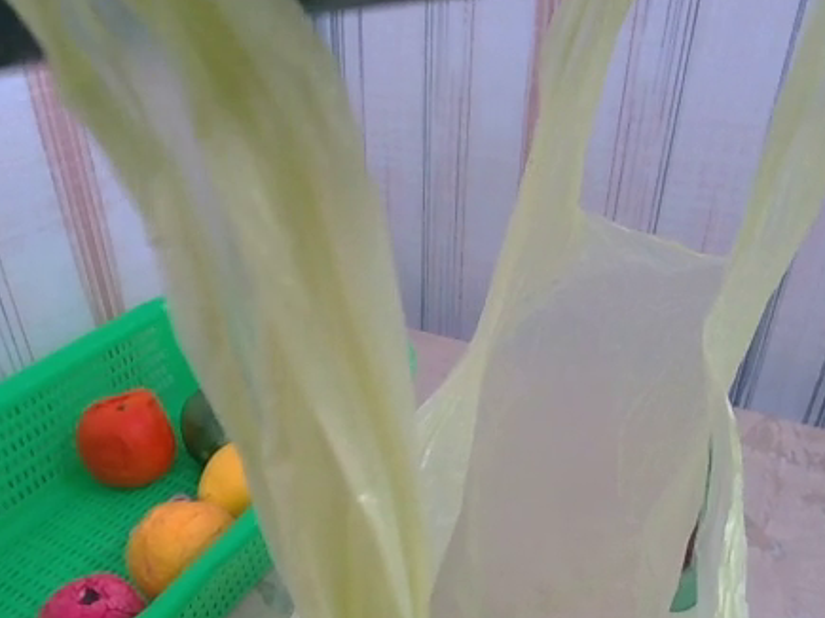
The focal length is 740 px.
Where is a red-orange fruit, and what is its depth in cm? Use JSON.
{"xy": [124, 436], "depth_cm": 55.7}
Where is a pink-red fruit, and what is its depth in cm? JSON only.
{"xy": [88, 611], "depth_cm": 40.9}
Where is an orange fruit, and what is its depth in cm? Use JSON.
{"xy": [179, 541], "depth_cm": 44.9}
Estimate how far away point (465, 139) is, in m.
0.74
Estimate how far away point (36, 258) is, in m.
0.58
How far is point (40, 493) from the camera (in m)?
0.57
